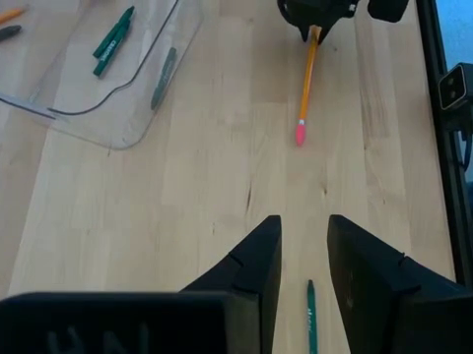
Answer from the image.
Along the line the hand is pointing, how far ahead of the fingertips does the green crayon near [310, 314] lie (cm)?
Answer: In the pointing direction, the distance still to close between the jaws and the green crayon near [310, 314] is 16.7 cm.
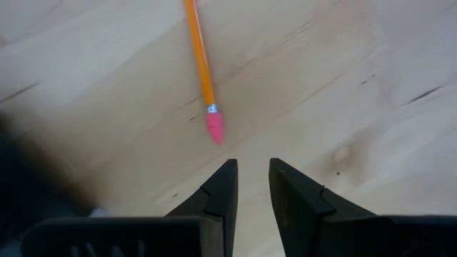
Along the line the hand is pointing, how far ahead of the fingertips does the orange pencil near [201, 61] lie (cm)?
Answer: In the pointing direction, the distance still to close between the jaws and the orange pencil near [201, 61] is 6.4 cm.
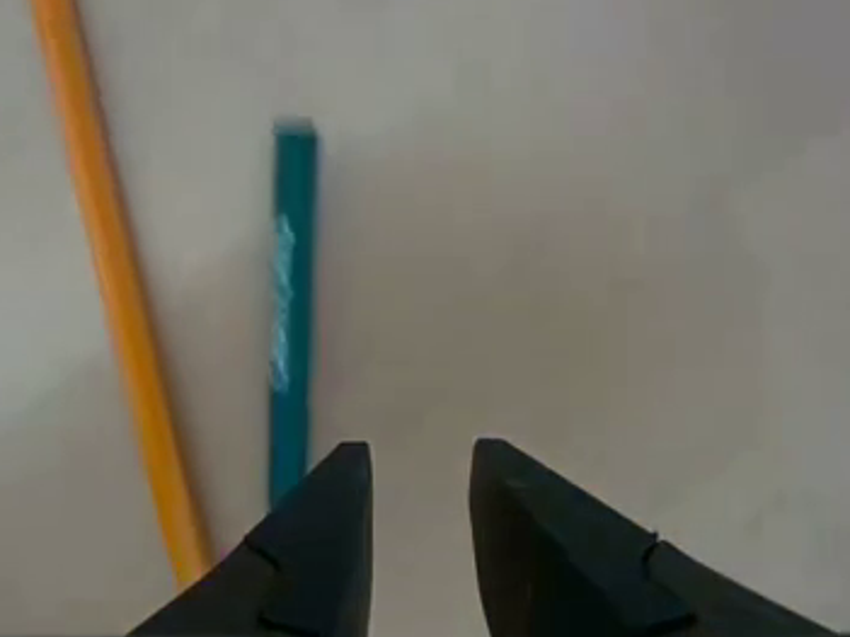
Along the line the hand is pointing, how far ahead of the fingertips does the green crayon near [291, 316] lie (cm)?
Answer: In the pointing direction, the distance still to close between the jaws and the green crayon near [291, 316] is 5.4 cm.
